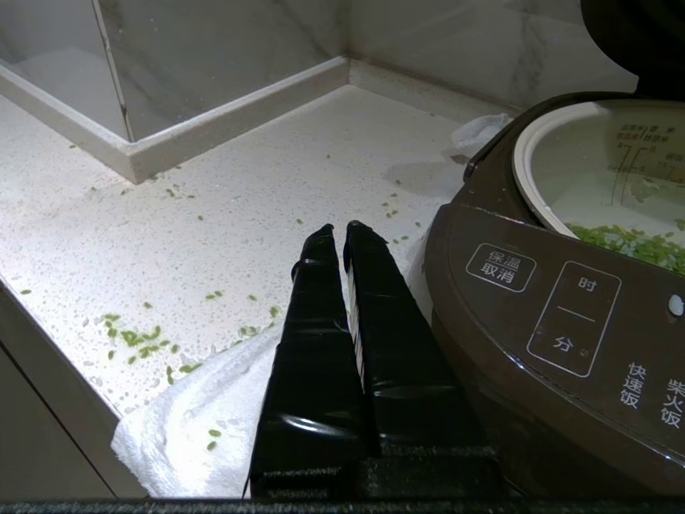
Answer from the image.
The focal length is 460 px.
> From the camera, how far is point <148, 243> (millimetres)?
461 millimetres.
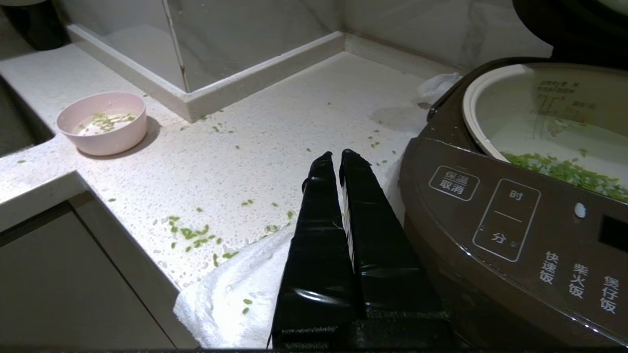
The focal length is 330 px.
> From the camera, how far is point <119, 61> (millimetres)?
630 millimetres.
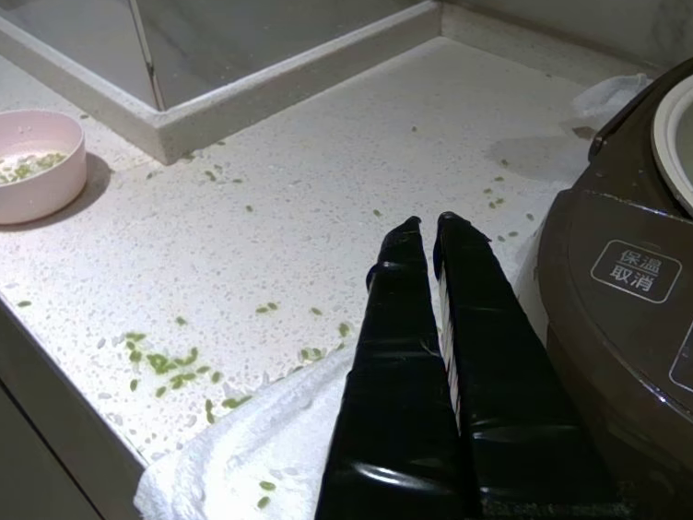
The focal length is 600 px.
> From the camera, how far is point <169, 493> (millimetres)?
329 millimetres.
